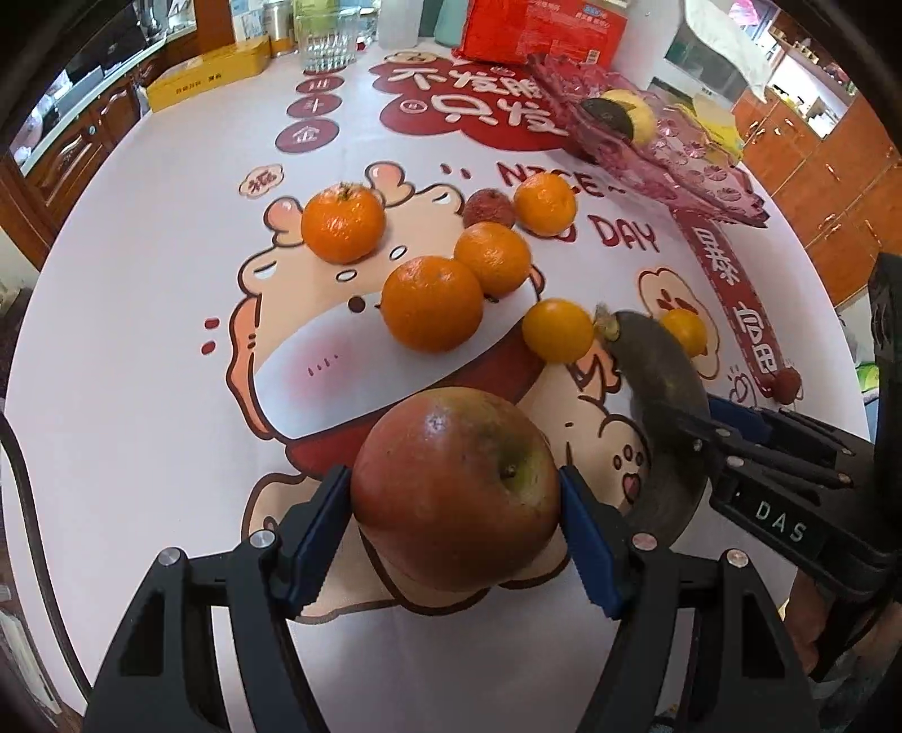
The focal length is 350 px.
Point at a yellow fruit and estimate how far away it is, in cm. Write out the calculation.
Pixel: (558, 332)
Endpoints: (557, 298), (557, 362)
Span in the image = 362 - 298 = 64 px
Real span: about 3.1 cm
Depth = focal length * real span / span in the image = 350 * 3.1 / 64 = 17.0 cm
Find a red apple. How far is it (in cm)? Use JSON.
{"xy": [455, 492], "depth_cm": 8.4}
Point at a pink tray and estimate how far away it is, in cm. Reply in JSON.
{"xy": [665, 166], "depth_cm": 16.0}
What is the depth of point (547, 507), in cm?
9.4
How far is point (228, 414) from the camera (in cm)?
14.1
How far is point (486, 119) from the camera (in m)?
0.26
